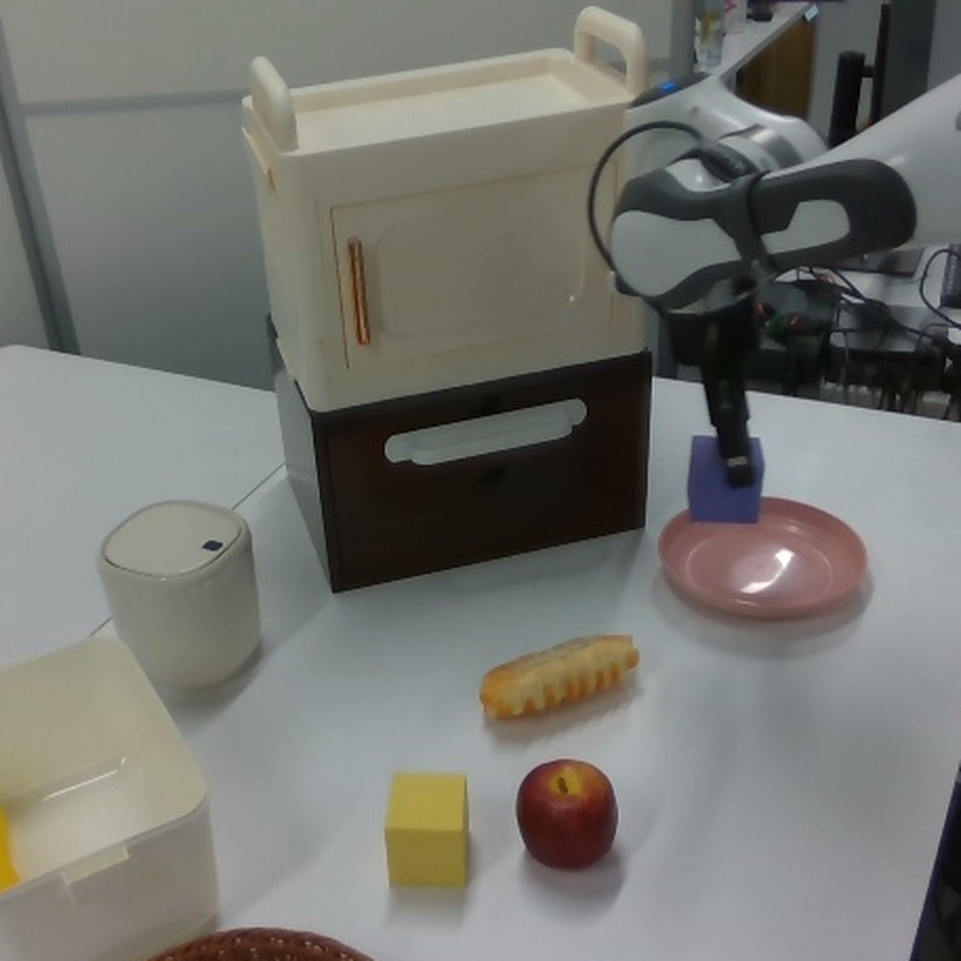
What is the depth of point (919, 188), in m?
0.763
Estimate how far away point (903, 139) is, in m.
0.765
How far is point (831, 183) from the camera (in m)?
0.791
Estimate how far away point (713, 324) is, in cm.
108.9
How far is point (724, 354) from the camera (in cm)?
109.2
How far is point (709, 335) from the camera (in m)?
1.085
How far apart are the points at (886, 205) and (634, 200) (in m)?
0.204
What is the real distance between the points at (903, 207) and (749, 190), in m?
0.105
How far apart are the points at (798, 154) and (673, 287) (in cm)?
13.5
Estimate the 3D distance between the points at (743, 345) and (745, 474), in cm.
12.2
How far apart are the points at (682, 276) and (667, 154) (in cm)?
14.0
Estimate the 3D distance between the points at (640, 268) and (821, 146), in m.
0.163
